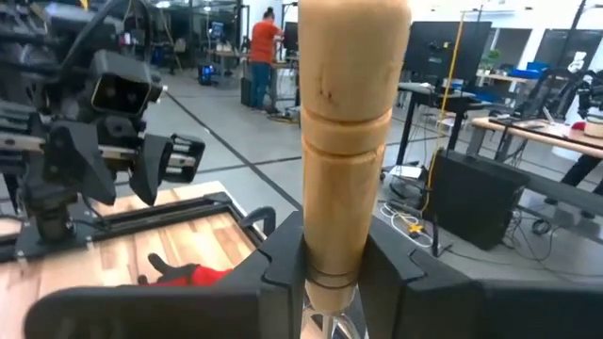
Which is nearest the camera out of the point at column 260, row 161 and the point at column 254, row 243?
the point at column 254, row 243
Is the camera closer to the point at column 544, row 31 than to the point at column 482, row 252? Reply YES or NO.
NO
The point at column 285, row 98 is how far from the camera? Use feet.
19.3 ft
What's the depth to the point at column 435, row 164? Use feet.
7.7 ft
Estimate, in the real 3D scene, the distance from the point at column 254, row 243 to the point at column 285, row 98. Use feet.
17.8 ft
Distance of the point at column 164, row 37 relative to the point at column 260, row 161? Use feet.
18.3 ft
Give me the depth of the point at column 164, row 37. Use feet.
23.6 ft
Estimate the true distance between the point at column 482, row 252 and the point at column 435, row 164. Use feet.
2.4 ft
